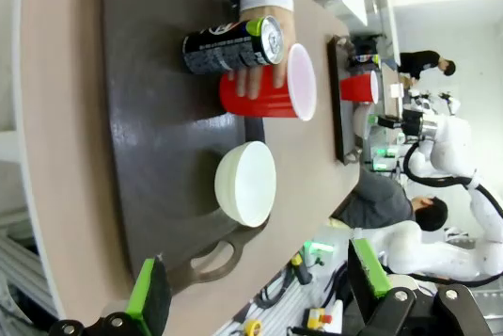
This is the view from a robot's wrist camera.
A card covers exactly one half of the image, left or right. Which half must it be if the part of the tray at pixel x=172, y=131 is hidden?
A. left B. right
A
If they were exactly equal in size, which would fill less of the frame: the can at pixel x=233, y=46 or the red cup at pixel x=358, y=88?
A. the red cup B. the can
A
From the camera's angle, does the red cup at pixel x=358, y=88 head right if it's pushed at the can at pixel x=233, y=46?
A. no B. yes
A
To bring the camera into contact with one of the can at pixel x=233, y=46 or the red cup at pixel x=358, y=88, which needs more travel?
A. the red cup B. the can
A
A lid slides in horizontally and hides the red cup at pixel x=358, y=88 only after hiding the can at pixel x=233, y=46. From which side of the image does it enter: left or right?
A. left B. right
A
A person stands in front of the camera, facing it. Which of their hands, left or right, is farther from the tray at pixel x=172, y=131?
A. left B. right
A
